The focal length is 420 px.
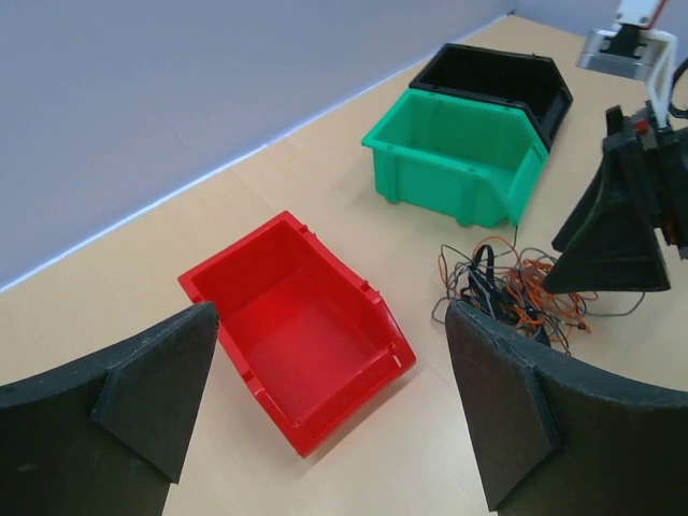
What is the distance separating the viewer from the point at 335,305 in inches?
16.33

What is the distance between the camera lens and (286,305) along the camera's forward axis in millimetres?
425

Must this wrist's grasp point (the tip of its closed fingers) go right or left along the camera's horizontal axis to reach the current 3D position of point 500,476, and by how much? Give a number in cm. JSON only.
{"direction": "right", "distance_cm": 4.2}

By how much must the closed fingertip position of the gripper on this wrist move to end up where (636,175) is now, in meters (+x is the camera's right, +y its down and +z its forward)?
(0.177, -0.068, 0.096)

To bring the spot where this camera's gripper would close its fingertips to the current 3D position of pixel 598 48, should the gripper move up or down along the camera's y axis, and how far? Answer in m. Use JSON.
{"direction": "up", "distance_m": 0.149}

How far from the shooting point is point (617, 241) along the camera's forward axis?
0.271 meters

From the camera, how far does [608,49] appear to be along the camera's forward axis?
10.01 inches

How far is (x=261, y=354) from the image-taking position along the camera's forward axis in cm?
39.4

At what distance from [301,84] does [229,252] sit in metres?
0.326

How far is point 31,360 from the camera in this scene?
1.390 feet

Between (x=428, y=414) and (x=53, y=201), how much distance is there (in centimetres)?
46.7

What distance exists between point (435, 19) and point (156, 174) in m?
0.504

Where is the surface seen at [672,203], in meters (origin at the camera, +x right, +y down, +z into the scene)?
(0.199, -0.037, 0.254)

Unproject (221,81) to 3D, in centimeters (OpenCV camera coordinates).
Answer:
(-15.5, -22.7, 51.9)

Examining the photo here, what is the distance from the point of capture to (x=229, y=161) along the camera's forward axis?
1.946 feet

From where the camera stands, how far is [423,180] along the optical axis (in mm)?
453

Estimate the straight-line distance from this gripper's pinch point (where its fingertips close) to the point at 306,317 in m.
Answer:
0.269

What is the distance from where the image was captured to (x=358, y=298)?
34.8cm

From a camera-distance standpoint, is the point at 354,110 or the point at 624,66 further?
the point at 354,110

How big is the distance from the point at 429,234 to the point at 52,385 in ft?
1.378

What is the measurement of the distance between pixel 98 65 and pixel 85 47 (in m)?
0.018

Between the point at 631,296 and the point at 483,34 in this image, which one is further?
the point at 483,34

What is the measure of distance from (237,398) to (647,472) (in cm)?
35.9

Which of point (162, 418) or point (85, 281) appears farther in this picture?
point (85, 281)

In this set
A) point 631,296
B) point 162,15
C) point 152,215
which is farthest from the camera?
point 152,215

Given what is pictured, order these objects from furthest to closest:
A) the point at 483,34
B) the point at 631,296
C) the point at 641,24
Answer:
the point at 483,34 → the point at 631,296 → the point at 641,24

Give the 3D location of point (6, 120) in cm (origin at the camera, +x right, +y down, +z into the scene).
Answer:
(-33.2, -14.0, 40.7)
